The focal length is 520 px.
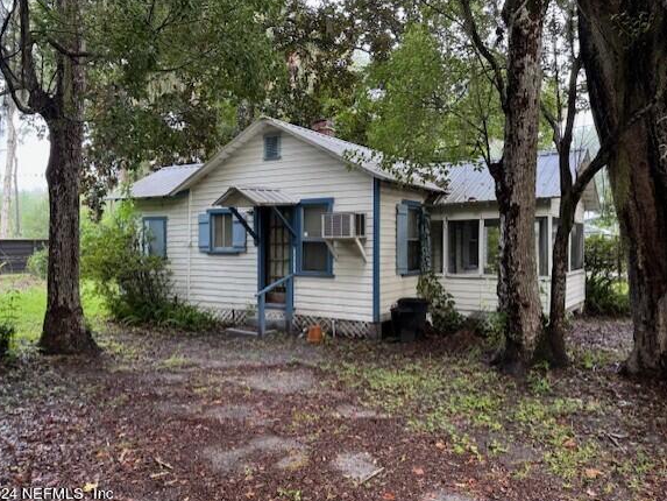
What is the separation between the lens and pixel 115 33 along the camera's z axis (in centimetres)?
538

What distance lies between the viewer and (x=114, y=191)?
12932 mm

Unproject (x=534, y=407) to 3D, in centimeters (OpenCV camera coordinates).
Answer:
(202, 157, 523)

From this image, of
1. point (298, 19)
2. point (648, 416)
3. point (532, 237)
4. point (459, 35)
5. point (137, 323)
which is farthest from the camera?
point (298, 19)

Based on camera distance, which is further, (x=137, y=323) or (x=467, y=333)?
(x=137, y=323)

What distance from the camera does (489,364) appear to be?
6888 mm

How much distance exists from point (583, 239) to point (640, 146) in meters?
6.58

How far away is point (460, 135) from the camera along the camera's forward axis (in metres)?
8.43

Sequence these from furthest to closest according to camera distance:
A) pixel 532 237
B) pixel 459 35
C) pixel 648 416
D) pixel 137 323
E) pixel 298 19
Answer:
pixel 298 19, pixel 137 323, pixel 459 35, pixel 532 237, pixel 648 416

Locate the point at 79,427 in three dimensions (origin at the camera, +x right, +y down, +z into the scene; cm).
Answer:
(-224, 156, 467)

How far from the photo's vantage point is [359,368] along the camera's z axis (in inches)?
275

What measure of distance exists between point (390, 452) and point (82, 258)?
27.8ft

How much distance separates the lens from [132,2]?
17.1 ft

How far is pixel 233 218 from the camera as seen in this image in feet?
35.0

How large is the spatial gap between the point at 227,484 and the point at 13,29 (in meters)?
5.85

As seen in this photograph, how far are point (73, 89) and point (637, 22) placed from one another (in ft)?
22.8

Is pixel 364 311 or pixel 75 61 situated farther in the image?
pixel 364 311

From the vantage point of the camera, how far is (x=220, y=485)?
3.51 metres

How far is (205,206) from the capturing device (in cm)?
1095

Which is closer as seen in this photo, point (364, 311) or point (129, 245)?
point (364, 311)

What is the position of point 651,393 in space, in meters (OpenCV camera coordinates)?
(3.48, 1.56, 5.70)

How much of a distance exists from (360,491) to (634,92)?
17.2ft

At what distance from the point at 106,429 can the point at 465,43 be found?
7.03 metres
